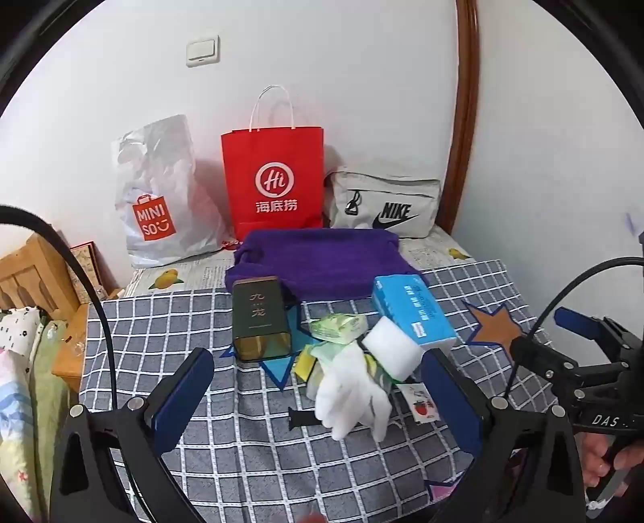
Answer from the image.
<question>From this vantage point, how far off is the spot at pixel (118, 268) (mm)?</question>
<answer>About 665 mm</answer>
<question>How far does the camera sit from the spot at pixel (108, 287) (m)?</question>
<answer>About 0.69 m</answer>
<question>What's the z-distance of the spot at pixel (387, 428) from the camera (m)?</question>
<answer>About 0.27 m</answer>
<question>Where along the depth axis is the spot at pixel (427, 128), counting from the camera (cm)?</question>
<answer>About 64 cm</answer>
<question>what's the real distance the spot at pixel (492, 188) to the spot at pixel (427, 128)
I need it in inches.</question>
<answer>About 11 in</answer>
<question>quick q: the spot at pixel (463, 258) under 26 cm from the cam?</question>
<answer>No</answer>
